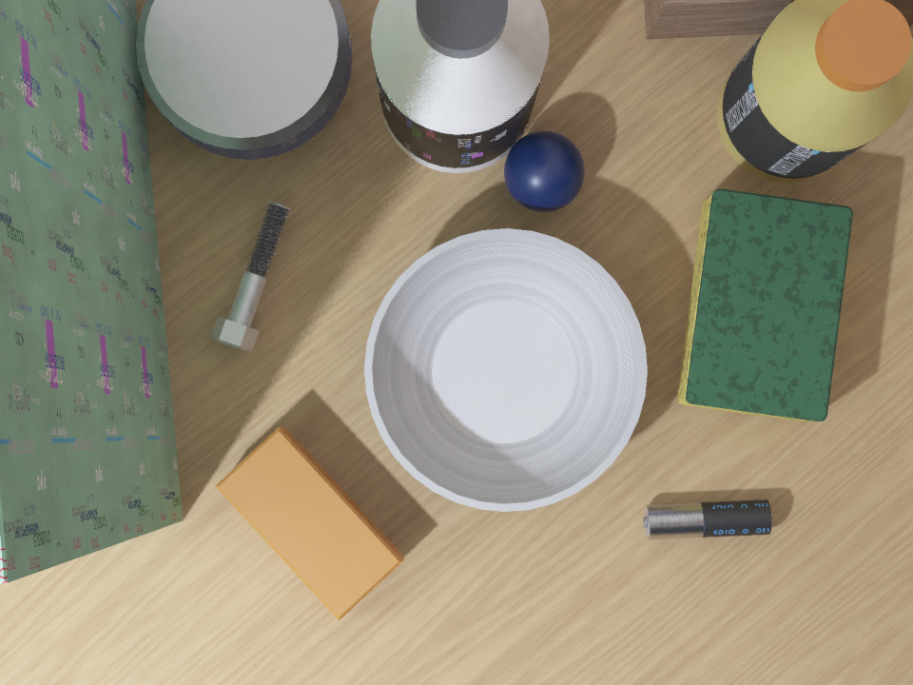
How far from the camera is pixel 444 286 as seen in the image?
72.6 cm

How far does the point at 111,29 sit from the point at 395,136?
0.401 feet

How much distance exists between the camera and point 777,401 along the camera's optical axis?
0.708 metres

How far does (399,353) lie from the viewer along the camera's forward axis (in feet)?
2.375

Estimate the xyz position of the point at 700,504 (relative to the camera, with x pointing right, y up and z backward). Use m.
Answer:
(0.099, -0.066, -0.728)

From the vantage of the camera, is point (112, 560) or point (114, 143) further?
point (112, 560)

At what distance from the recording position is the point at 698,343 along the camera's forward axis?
0.709 metres

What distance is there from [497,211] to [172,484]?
0.570 feet

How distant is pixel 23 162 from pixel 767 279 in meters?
0.324

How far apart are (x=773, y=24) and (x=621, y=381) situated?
15.7cm

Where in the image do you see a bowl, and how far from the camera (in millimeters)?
(505, 370), 736 millimeters

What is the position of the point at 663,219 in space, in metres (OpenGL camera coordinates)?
(0.086, 0.051, -0.744)

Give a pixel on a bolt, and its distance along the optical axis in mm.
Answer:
(252, 284), 728 mm

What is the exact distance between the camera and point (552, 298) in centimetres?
73.2

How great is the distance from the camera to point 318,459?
0.737 metres

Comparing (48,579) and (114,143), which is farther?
(48,579)

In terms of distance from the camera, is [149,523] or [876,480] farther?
[876,480]

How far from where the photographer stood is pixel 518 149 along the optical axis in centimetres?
71.8

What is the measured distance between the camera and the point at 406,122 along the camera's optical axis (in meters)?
0.659
